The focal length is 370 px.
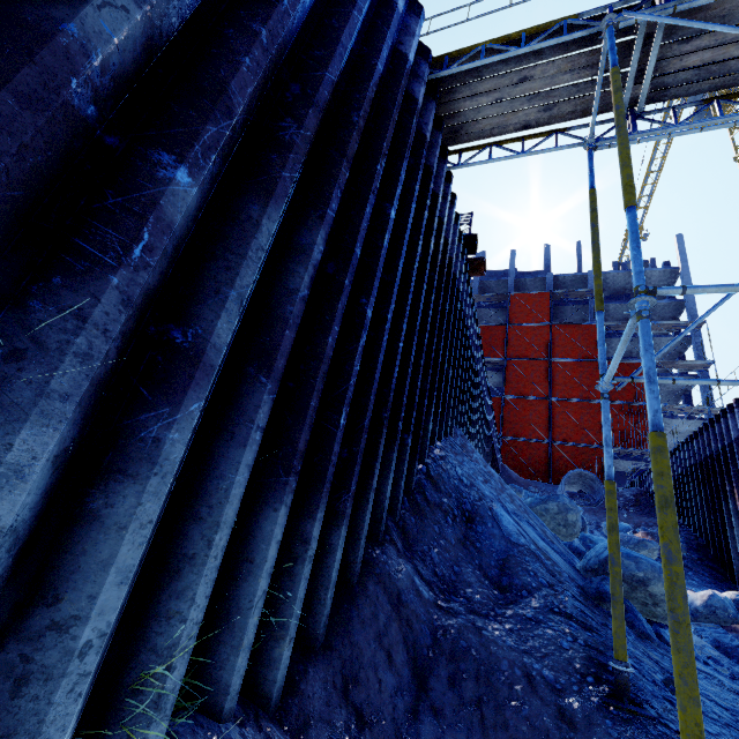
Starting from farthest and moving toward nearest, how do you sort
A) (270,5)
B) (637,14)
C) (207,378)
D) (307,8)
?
(637,14) → (307,8) → (270,5) → (207,378)

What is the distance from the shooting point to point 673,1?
4062 mm

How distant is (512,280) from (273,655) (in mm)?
45293

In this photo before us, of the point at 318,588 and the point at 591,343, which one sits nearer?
the point at 318,588

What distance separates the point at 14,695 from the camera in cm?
120

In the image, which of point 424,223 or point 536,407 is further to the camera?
point 536,407

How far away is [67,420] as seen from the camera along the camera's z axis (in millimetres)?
1253

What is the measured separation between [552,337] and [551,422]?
8134 millimetres

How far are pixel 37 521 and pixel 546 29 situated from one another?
7.05 m

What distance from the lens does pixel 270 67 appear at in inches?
88.4

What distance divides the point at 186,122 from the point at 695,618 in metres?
11.3

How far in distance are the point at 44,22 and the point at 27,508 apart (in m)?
1.56

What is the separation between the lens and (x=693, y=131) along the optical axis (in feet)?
16.5

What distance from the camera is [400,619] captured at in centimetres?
334

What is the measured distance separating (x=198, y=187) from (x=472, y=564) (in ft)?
15.6

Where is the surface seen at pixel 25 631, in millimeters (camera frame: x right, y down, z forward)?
(-1165, 887, 1253)

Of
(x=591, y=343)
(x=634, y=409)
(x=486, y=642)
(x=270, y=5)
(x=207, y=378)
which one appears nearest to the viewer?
(x=207, y=378)

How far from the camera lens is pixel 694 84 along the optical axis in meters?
5.12

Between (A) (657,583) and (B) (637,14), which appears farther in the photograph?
(A) (657,583)

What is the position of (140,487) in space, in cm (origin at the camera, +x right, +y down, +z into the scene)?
(-94, 48, 151)

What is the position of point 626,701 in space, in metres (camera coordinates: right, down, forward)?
(1.96, 2.53, 2.81)

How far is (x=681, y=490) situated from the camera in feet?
52.7

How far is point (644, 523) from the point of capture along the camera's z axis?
54.9ft
